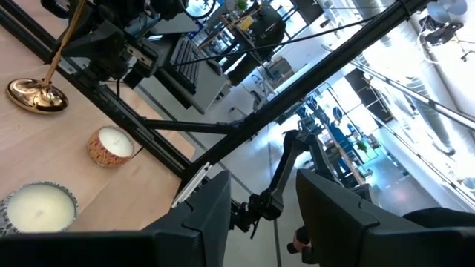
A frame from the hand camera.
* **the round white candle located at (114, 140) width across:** 2 inches
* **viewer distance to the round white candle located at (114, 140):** 14 inches
